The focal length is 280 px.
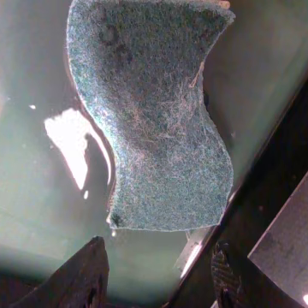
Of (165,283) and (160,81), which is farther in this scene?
(165,283)

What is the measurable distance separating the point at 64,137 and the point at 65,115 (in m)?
0.013

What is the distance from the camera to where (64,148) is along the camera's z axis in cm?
16.4

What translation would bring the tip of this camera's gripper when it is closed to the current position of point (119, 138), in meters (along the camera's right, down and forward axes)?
(-0.018, -0.041, 0.039)

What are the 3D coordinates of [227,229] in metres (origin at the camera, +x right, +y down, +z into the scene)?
(0.049, 0.050, 0.183)

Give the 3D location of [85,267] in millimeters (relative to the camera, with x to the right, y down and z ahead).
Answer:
(-17, 29, 71)

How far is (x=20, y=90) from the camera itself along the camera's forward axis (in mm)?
148

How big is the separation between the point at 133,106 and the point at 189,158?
39mm

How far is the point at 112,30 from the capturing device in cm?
11.0

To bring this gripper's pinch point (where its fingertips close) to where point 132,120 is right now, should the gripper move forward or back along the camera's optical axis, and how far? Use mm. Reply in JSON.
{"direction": "forward", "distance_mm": 33}

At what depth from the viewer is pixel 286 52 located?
150mm

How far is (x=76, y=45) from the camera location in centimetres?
11.2

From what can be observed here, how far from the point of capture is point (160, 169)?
0.142 metres

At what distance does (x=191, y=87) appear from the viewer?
0.126 metres

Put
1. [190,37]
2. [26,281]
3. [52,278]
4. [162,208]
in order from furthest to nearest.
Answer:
[26,281], [162,208], [190,37], [52,278]

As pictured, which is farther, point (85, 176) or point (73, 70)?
point (85, 176)

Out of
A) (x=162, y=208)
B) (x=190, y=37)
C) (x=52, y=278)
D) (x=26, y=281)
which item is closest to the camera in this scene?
(x=52, y=278)

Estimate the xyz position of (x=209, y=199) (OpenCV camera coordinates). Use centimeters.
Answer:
(3.0, 2.5, 15.2)

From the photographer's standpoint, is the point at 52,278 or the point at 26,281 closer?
the point at 52,278

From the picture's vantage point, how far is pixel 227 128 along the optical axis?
16.6cm

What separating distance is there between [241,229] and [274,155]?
0.050 m

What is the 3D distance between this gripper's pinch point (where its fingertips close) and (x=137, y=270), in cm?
12.3

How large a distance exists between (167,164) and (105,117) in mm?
38

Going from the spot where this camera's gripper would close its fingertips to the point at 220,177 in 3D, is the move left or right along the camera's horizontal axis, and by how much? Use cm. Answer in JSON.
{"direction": "right", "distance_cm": 3.4}

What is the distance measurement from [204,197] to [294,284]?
0.140m

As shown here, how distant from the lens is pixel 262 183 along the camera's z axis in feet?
0.554

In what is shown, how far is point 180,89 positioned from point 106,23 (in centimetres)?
4.1
